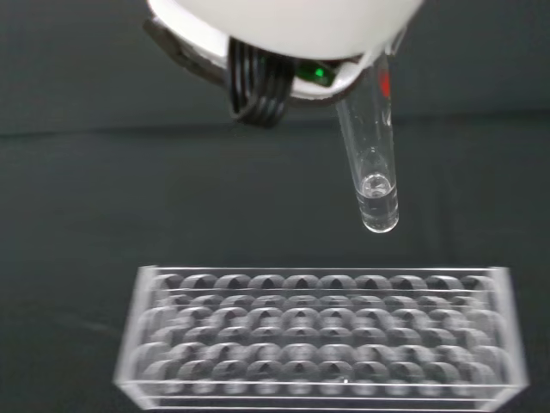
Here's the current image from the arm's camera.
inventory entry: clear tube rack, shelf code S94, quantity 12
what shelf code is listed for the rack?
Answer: the shelf code listed is S94.
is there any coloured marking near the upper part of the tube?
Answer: yes, there's a small red mark near the top of it.
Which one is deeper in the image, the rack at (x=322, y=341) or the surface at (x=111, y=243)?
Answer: The surface at (x=111, y=243).
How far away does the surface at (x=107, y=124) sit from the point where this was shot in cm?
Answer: ~55.7cm.
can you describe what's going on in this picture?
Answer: a white gripper is at the top of the view, with a clear test tube containing a bit of colourless liquid just below it. an empty-looking clear rack with rows of round holes sits below on a dark surface.
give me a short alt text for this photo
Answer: a test tube with clear liquid hangs above a transparent rack on a dark background.
